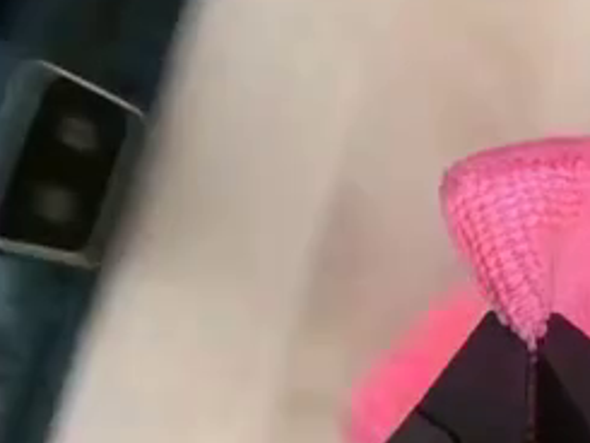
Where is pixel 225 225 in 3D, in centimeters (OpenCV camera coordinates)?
(-1.7, 0.1, 22.0)

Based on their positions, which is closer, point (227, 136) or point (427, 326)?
point (427, 326)

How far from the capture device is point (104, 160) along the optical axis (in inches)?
8.19

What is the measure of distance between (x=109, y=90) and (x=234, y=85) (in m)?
0.035

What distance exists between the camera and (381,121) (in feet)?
0.690

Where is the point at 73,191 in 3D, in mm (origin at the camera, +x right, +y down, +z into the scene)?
(-51, -7, 203)

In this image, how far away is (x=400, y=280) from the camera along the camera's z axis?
0.663ft

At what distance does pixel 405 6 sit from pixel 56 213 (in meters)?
0.103

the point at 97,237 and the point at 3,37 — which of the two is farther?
the point at 97,237

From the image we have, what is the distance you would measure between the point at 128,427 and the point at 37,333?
37 mm

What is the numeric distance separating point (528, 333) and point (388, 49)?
0.133 m

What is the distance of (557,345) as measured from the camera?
0.089m

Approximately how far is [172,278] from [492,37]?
0.354ft

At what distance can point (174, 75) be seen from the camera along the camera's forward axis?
233 millimetres

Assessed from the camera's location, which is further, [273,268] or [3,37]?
[273,268]

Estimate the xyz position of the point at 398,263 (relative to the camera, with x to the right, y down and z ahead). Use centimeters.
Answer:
(2.7, 1.1, 20.3)

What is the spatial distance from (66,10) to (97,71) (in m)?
0.016

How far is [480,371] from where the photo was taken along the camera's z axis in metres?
0.083

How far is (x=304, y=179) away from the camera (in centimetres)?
21.5

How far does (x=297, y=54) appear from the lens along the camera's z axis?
0.726ft

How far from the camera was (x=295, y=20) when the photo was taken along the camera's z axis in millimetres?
223
